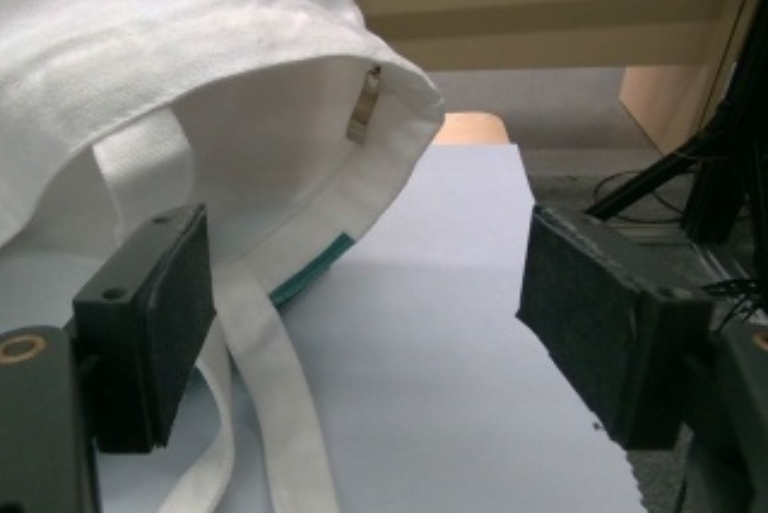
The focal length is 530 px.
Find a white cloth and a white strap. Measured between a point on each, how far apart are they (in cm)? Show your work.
White cloth: pixel (167, 54), depth ≈ 14.5 cm
White strap: pixel (258, 343), depth ≈ 21.0 cm
Gap in the image plane ≈ 9.6 cm
Depth gap = 21.0 − 14.5 = 6.5 cm
Distance = √(gap in the image plane² + depth gap²) = √(9.6² + 6.5²) = 11.6 cm
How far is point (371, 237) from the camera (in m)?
0.320
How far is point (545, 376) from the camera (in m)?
0.227
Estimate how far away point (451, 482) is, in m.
0.193
